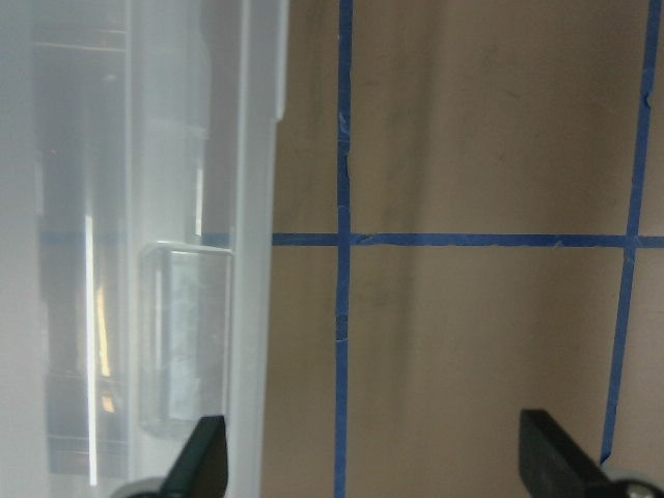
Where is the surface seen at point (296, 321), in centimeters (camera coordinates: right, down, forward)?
(-3.1, 5.9, 39.4)

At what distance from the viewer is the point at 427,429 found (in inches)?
16.36

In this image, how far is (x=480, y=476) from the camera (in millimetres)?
426

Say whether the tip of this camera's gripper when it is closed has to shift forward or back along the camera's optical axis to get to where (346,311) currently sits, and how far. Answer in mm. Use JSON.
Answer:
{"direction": "forward", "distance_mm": 235}

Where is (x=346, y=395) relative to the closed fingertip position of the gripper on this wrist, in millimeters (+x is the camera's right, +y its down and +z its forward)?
(-2, 66, 247)

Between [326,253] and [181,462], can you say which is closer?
[181,462]

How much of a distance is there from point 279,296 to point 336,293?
4.6 cm

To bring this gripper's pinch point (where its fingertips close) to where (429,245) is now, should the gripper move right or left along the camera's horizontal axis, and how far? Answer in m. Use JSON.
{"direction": "right", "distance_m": 0.065}

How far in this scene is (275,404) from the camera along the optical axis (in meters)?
0.405

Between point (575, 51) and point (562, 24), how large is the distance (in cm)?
2.2

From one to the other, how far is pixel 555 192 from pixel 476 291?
3.97 inches

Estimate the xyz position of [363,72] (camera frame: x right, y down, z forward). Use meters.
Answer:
(0.022, -0.134, 0.365)

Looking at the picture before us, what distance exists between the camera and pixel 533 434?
5.29 inches

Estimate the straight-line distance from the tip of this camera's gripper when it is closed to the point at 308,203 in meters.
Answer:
0.240

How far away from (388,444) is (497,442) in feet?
0.314

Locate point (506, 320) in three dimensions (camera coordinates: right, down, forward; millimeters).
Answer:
(144, 59, 403)

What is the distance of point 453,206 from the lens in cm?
38.5

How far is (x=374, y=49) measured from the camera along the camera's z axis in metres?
0.363

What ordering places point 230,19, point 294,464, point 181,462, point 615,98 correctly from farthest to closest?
1. point 294,464
2. point 615,98
3. point 230,19
4. point 181,462

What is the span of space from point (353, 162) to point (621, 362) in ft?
0.945

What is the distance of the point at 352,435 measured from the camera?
1.355 feet

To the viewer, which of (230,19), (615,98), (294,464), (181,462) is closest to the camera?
(181,462)

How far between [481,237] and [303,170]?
0.153 meters

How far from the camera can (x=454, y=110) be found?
0.373 metres

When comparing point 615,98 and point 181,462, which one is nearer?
point 181,462

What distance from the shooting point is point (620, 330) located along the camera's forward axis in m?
0.409

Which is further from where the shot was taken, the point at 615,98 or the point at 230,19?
the point at 615,98
